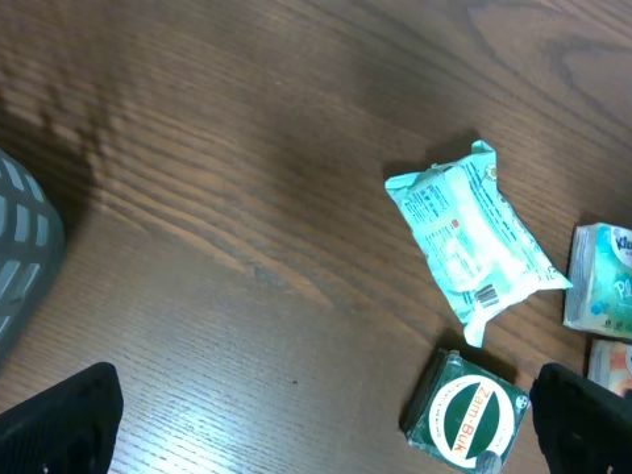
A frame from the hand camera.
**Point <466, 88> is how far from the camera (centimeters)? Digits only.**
32.5

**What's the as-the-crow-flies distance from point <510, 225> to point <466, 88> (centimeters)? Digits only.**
12.1

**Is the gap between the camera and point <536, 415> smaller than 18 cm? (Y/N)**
Y

